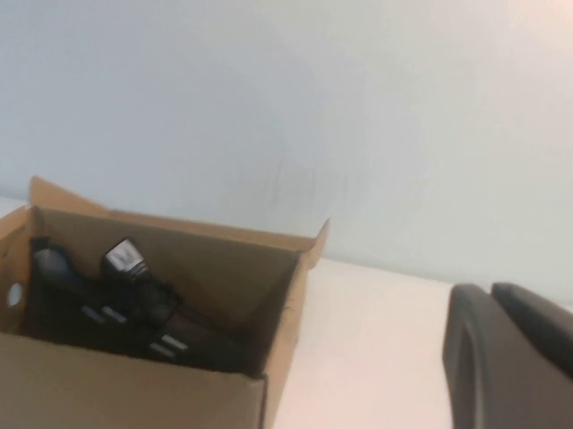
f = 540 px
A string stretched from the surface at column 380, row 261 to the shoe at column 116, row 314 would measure forty-three centimetres.
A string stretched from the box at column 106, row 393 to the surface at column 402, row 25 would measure fifty-six centimetres.
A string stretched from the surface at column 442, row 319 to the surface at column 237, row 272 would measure twenty-nine centimetres.
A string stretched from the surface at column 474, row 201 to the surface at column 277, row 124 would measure thirty centimetres.
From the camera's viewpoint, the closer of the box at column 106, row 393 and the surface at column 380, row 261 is the box at column 106, row 393.
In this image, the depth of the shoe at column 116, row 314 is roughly fifty-four centimetres.
